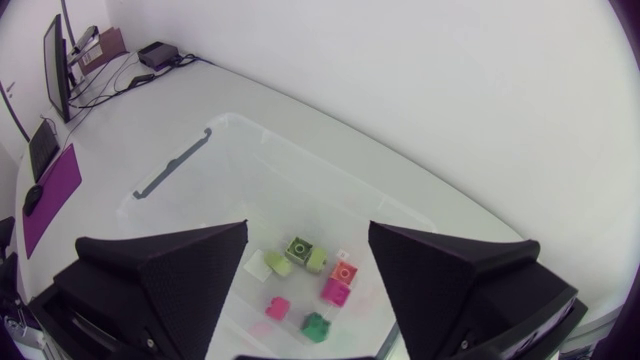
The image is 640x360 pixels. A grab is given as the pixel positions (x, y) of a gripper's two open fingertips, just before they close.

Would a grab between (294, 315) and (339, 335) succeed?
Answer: Yes

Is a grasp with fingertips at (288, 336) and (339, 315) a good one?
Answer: Yes

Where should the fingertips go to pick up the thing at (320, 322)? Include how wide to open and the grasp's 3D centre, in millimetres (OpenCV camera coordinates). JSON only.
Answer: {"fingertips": [[305, 344], [325, 309]], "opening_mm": 62, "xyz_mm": [7, 222, 262]}

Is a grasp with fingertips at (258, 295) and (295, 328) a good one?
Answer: Yes

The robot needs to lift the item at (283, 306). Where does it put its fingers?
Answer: [[265, 301], [293, 316]]

